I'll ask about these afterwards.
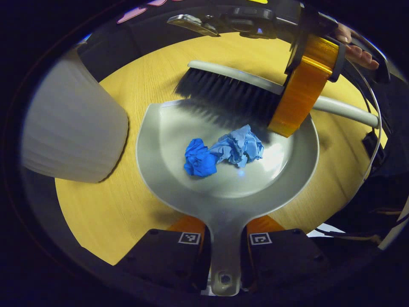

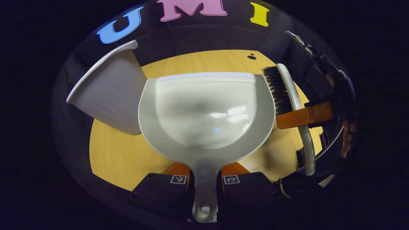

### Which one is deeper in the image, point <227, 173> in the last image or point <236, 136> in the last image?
Point <236, 136> in the last image

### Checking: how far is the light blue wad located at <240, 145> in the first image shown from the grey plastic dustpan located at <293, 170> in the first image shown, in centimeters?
7 centimeters

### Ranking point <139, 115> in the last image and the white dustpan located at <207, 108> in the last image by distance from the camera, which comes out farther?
The white dustpan located at <207, 108> in the last image

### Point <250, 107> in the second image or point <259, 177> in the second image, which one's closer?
Point <259, 177> in the second image

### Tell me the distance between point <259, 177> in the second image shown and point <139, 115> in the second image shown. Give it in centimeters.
16 centimeters

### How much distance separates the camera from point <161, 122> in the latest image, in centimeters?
15 centimeters

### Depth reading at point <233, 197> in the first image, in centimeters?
14 centimeters

